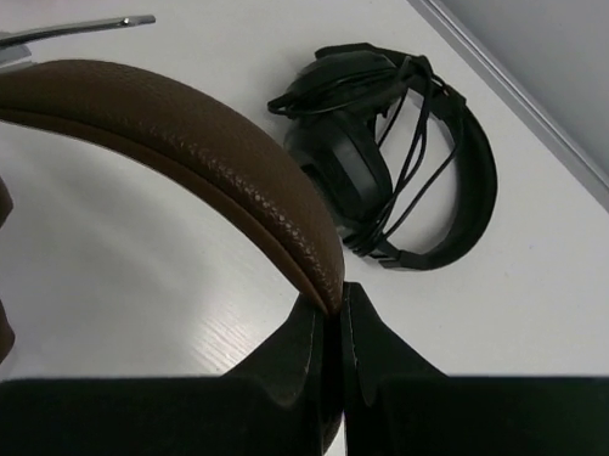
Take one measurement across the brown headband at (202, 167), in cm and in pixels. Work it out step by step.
Real size ≈ 7.7 cm
Edge pixels: (24, 68), (339, 244)
Apparent size = sqrt((339 - 24)^2 + (244 - 68)^2) = 361 px
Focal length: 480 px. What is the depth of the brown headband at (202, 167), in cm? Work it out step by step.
Depth = focal length * real size / apparent size = 480 * 7.7 / 361 = 10.2 cm
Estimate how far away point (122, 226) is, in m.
0.320
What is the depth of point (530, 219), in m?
0.462
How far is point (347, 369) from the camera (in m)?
0.082
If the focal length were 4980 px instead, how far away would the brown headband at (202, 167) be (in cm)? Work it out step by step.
Depth = focal length * real size / apparent size = 4980 * 7.7 / 361 = 106.2 cm
